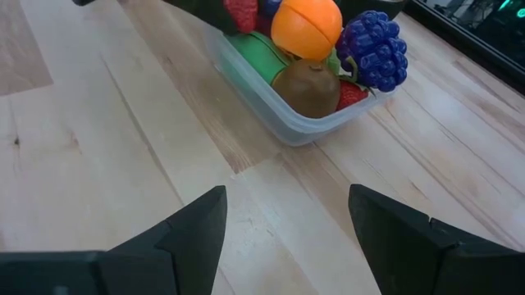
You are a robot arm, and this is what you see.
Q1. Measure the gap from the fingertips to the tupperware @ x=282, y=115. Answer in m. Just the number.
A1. 0.087

